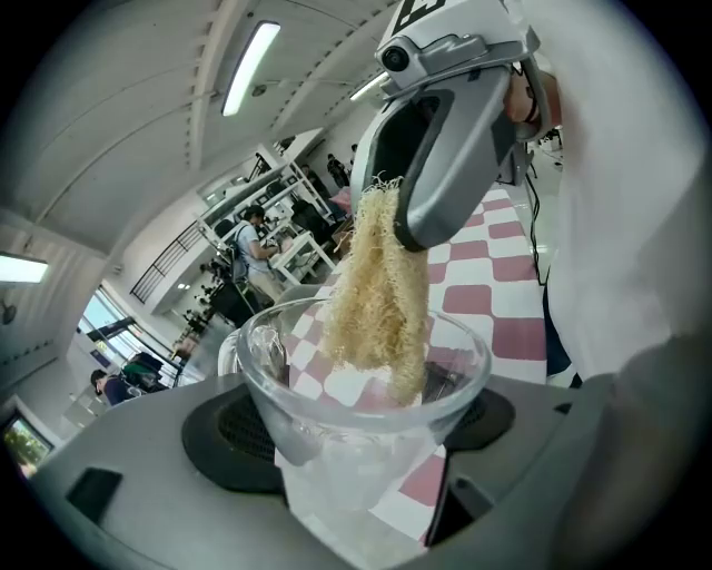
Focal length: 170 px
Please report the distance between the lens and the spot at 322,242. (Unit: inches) 113.0 in
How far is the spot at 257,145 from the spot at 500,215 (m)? 4.206 m
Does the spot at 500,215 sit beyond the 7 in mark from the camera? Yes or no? yes
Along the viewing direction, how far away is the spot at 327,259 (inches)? 85.7 in
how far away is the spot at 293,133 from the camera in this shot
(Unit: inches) 119.8 in
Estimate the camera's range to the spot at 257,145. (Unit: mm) 2535 mm
